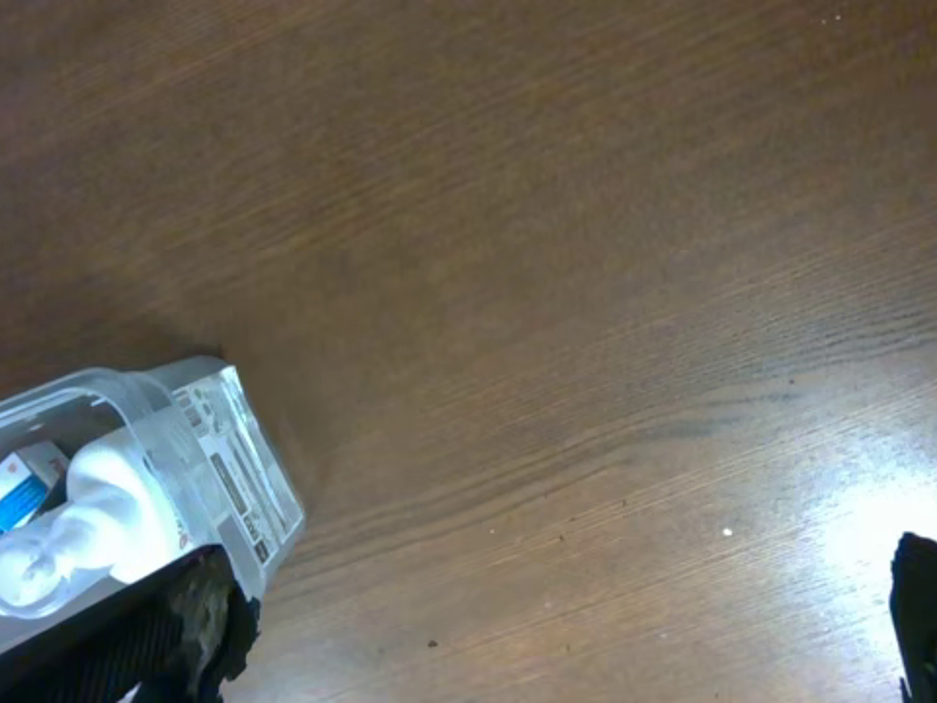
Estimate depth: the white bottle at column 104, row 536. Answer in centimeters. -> 24 cm.
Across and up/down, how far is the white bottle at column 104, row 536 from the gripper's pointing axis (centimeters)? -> 17 cm left; 10 cm down.
